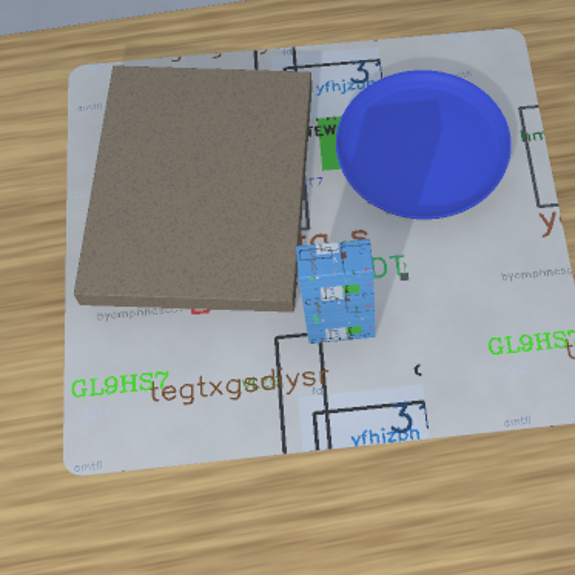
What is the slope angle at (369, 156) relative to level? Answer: approx. 0 degrees
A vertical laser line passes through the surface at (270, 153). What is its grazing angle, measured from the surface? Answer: approx. 90 degrees
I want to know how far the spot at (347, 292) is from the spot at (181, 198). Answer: approx. 0.206 m
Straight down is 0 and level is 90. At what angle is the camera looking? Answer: approx. 26 degrees
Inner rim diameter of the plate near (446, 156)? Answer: approx. 0.155 m
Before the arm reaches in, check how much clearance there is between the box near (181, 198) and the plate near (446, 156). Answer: approx. 0.026 m
